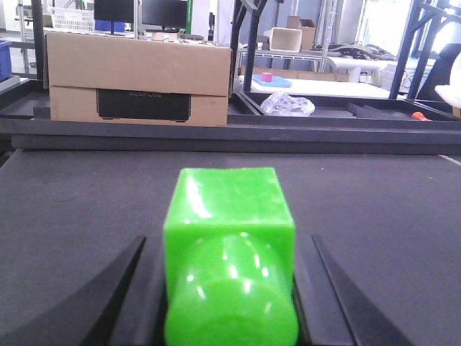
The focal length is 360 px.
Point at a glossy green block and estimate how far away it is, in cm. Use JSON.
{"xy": [227, 209], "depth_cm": 9.2}
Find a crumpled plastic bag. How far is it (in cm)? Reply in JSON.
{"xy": [287, 104], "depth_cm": 174.1}
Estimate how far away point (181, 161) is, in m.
0.921
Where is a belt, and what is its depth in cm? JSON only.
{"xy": [73, 195], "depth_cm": 71.5}
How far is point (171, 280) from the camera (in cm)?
8.8
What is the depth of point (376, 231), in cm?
70.6
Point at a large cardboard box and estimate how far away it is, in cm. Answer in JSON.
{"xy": [137, 82], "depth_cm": 91.0}
